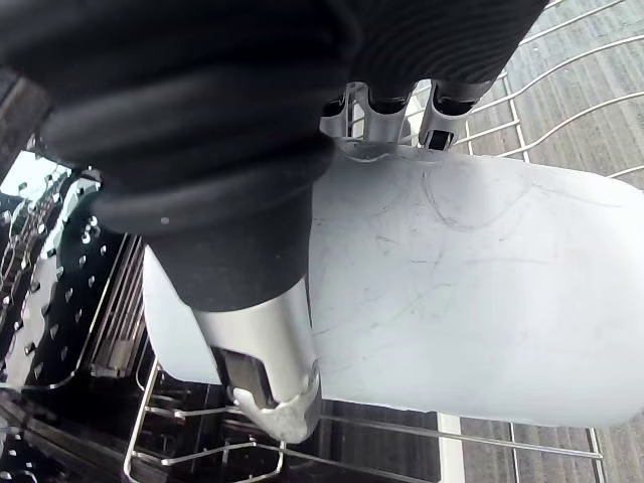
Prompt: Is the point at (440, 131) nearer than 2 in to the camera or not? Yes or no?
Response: no

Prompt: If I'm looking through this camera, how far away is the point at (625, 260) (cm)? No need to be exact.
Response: In this image, the depth of the point at (625, 260) is roughly 8 cm.

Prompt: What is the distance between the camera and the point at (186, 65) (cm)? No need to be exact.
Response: Measured from the camera, the point at (186, 65) is 4 cm away.

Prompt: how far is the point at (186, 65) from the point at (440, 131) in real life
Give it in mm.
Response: A string stretched from the point at (440, 131) to the point at (186, 65) would measure 119 mm.

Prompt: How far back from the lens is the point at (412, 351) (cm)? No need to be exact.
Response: The point at (412, 351) lies at roughly 8 cm from the camera.

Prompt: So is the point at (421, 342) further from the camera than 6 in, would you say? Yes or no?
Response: no

